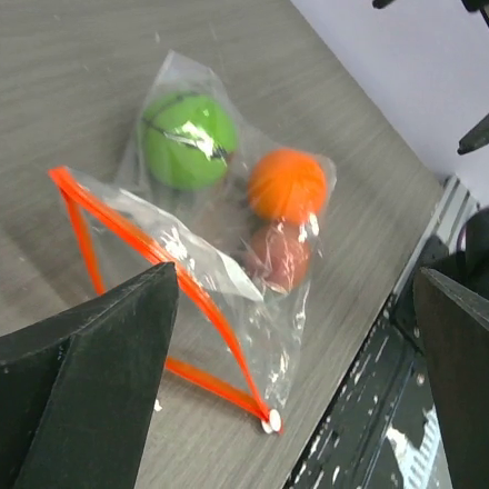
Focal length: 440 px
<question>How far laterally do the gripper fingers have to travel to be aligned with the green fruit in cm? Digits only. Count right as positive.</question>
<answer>-8.7</answer>
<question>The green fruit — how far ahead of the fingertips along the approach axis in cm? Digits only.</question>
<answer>18.5</answer>
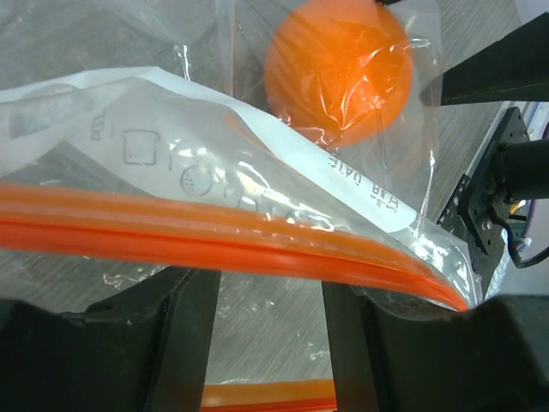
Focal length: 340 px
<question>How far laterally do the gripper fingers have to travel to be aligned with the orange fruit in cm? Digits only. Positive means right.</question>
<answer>3.2</answer>
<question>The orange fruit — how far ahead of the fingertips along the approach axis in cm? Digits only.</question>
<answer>6.6</answer>
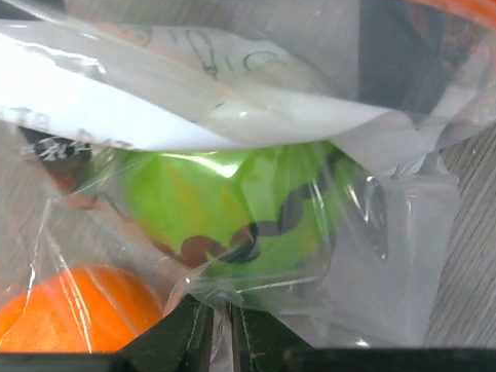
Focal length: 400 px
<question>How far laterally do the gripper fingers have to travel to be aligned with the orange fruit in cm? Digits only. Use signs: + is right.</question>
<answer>-4.4</answer>
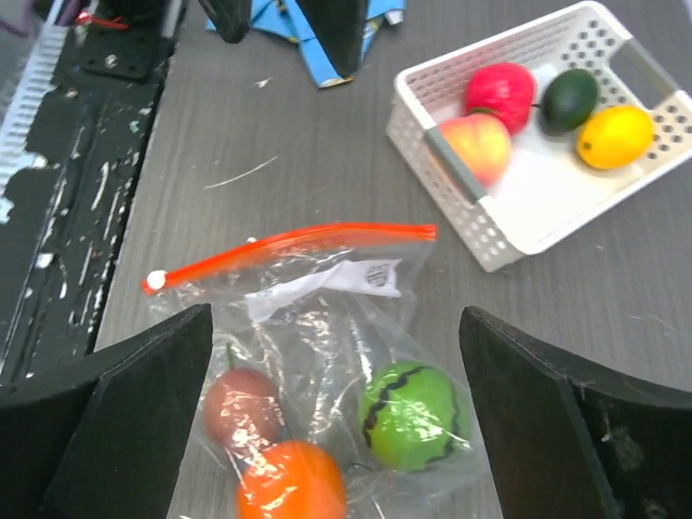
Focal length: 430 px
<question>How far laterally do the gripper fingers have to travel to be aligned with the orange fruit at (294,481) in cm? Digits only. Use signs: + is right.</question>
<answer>-2.8</answer>
